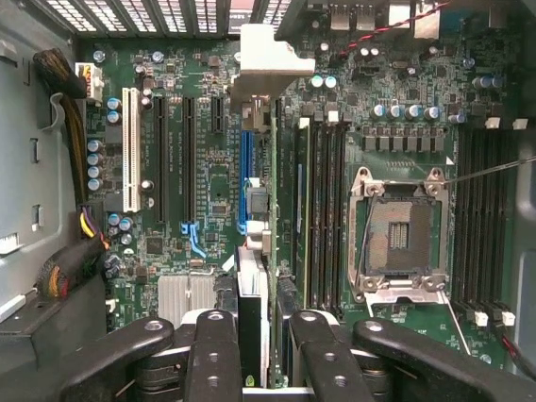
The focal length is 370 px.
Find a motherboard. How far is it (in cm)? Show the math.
Pixel: (398, 114)
Endpoints: (88, 169), (512, 191)
Span in pixels = √((512 − 88)² + (191 − 169)²) = 425 px
Physical span ≈ 31.6 cm
Distance = focal length × physical span ÷ span in pixels = 370 × 31.6 ÷ 425 = 27.5 cm
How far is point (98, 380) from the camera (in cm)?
8.3
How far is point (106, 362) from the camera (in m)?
0.09
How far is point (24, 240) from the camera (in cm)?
19.8
